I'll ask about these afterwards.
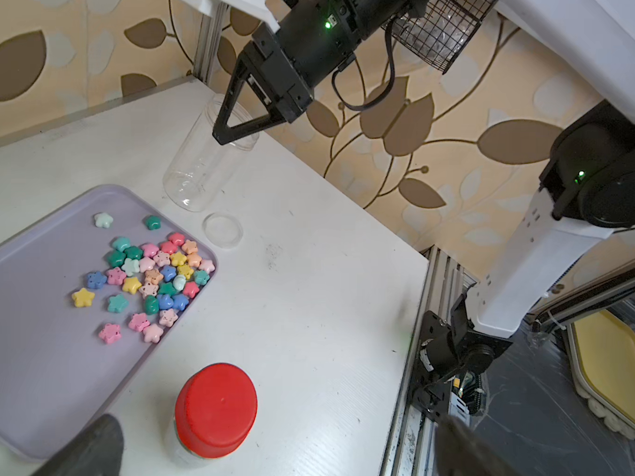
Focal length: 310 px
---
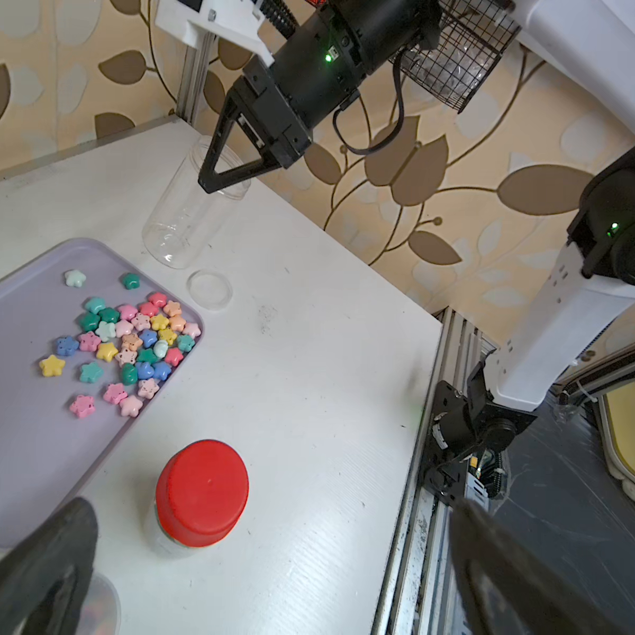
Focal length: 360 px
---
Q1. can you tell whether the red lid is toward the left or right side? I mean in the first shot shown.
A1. left

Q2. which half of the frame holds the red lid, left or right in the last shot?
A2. left

